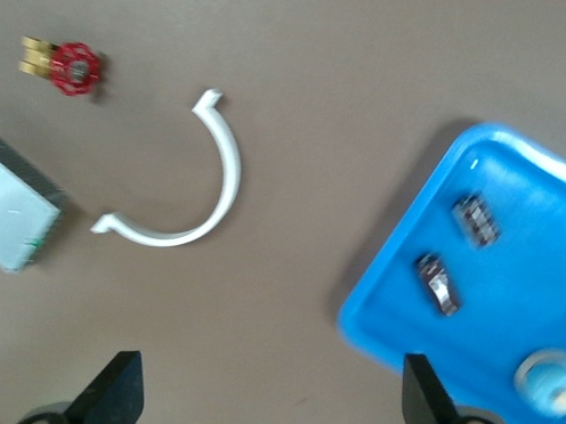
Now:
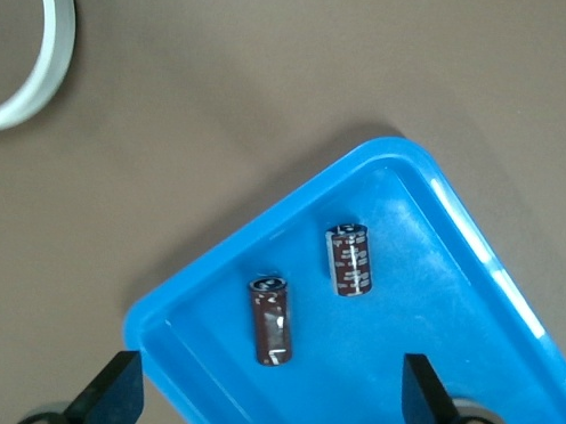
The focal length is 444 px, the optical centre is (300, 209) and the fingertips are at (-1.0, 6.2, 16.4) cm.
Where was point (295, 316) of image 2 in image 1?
[451, 275]
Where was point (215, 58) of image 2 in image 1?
[329, 126]
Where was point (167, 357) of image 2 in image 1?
[375, 335]
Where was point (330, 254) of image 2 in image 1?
[460, 222]
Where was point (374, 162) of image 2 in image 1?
[469, 147]
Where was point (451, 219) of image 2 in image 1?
[538, 163]
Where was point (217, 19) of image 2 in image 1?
[321, 101]
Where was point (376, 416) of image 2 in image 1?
[545, 325]
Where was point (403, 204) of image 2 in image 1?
[499, 166]
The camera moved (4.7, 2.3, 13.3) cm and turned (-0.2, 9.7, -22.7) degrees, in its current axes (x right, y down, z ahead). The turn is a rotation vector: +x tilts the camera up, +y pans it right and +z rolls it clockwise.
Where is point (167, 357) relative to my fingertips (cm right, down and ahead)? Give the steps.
In image 1: (375, 335)
Lens distortion: small
Without the rotation = (375, 335) rotated by (0.2, -9.7, 22.7) degrees = (247, 337)
Parallax in x = 247 - 167 = 80 px
Pixels from centre = 247 - 300 = -53 px
Depth = (focal length * move right - pixels from centre * move ahead) / parallax = (444 * 4.7 - (-53) * 13.3) / 80 = (2086.8 - (-704.9)) / 80 = 2791.7 / 80 = 34.9 cm
Right of the camera = (x - centre x) * depth / focal length = (167 - 300) * 34.9 / 444 = -10.5 cm
Down from the camera = (y - centre y) * depth / focal length = (357 - 209) * 34.9 / 444 = 11.6 cm
Offset = (right, down, depth) - fingertips = (-10.5, 11.6, 34.9) - (-1.0, 6.2, 16.4) = (-9.5, 5.4, 18.5) cm
Would closing now pinch that exact spot? no
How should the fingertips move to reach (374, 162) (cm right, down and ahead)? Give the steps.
In image 1: (469, 147)
Lens distortion: small
Without the rotation = (469, 147) rotated by (0.2, -9.7, 22.7) degrees = (400, 201)
Parallax in y = 201 - 162 = 39 px
Pixels from centre = 201 - 209 = -8 px
Depth = (focal length * move down - pixels from centre * move ahead) / parallax = (444 * 2.3 - (-8) * 13.3) / 39 = (1021.2 - (-106.4)) / 39 = 1127.6 / 39 = 28.9 cm
Right of the camera = (x - centre x) * depth / focal length = (374 - 300) * 28.9 / 444 = 4.8 cm
Down from the camera = (y - centre y) * depth / focal length = (162 - 209) * 28.9 / 444 = -3.1 cm
Offset = (right, down, depth) - fingertips = (4.8, -3.1, 28.9) - (-1.0, 6.2, 16.4) = (5.8, -9.3, 12.5) cm
Would closing now pinch that exact spot? no
